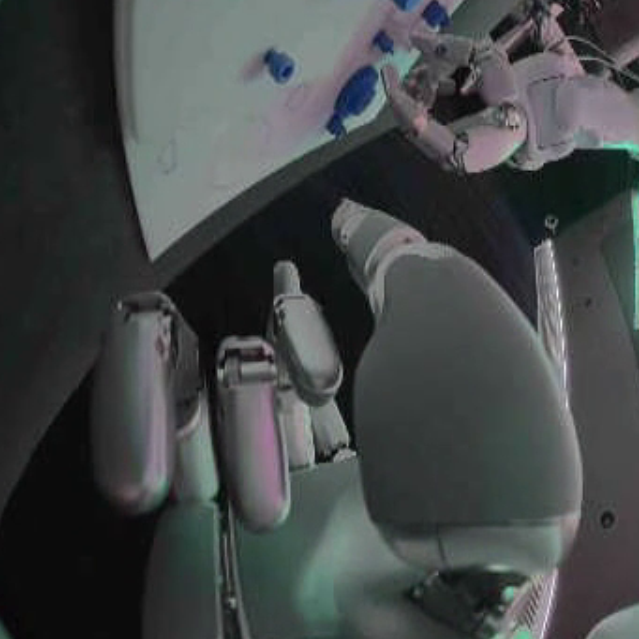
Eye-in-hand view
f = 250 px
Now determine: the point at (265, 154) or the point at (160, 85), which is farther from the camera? the point at (265, 154)
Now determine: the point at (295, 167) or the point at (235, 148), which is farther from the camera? the point at (295, 167)
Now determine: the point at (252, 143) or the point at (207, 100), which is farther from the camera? the point at (252, 143)
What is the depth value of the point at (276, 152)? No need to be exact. about 23 cm
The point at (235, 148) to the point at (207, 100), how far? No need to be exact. about 6 cm
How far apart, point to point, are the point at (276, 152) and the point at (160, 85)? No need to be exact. about 16 cm
